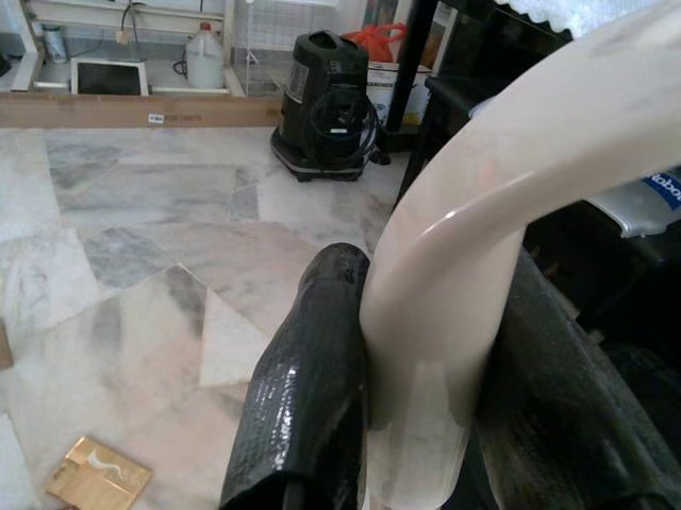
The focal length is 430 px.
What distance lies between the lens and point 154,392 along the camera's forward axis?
2.736 feet

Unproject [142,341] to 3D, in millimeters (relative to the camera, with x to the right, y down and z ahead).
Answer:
(-424, 198, 906)

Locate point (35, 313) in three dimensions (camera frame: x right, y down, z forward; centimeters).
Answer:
(-65.2, 14.0, 90.7)

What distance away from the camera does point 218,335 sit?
3.126ft

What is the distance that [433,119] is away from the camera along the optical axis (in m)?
1.169

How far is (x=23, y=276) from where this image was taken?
969 mm

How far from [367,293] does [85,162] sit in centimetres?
151.7

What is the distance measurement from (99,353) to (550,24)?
1.167 meters

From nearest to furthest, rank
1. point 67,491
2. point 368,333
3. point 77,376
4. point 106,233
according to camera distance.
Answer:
1. point 368,333
2. point 67,491
3. point 77,376
4. point 106,233

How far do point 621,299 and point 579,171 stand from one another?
2.879ft

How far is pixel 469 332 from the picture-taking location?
0.199 feet

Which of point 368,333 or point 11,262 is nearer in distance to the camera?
point 368,333

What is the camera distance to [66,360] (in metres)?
0.846

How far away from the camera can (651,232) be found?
28.49 inches

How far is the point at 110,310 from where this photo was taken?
94.6 cm

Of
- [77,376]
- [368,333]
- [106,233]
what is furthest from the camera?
[106,233]

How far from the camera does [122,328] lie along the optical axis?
920mm

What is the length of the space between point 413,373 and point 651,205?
86.3 centimetres

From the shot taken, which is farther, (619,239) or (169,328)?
(169,328)

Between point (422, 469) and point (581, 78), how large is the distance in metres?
0.078

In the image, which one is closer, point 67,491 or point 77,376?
point 67,491

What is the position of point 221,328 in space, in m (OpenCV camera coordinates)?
(-0.270, 0.182, 0.966)

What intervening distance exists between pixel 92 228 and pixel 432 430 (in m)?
1.244
